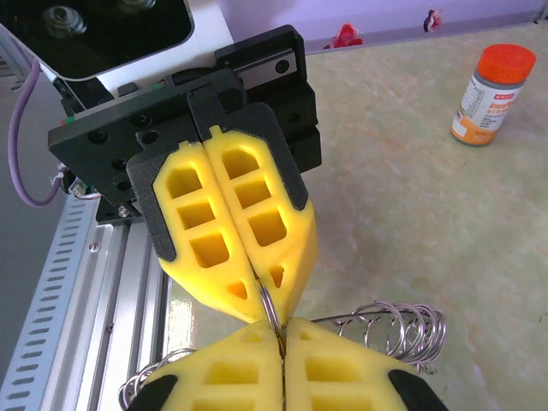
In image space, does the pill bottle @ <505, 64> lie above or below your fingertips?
above
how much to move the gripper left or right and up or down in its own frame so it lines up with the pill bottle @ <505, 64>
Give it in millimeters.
right 237 millimeters; up 62 millimeters
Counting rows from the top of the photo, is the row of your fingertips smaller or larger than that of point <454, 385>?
smaller
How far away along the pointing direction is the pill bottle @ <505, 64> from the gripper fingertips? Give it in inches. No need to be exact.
about 12 inches
